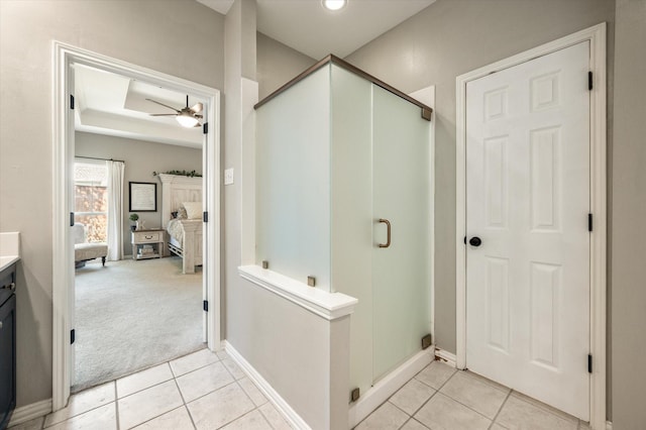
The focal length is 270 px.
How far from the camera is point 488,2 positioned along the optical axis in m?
1.80

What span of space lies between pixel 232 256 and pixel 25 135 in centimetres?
136

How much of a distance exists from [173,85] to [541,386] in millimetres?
3166

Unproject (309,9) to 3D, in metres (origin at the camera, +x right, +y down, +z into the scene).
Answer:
(-0.11, -1.65, 2.14)

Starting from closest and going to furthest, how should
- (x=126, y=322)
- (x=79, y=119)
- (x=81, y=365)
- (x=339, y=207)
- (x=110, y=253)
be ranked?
(x=339, y=207), (x=81, y=365), (x=126, y=322), (x=79, y=119), (x=110, y=253)

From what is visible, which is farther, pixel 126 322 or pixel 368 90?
pixel 126 322

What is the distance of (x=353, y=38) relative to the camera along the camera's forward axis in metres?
2.52

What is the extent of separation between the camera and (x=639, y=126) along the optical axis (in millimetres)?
1132

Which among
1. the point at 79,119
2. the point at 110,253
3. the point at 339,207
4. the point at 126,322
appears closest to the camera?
the point at 339,207

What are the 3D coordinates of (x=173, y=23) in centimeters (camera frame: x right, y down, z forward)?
(-110, -140, 194)

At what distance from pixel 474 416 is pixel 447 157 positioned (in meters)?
1.66

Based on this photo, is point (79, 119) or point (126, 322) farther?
point (79, 119)

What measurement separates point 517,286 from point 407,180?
0.98m

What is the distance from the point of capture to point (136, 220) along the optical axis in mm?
6105

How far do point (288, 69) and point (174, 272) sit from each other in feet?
13.6

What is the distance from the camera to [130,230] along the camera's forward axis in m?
6.14

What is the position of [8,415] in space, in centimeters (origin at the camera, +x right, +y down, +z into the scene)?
(-159, 101, 134)

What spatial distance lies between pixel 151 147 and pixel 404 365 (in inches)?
277

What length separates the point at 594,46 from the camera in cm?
142

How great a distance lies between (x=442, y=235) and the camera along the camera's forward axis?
206 cm

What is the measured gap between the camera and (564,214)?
152 cm

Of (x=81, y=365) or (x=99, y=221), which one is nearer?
(x=81, y=365)

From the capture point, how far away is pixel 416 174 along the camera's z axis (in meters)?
1.98
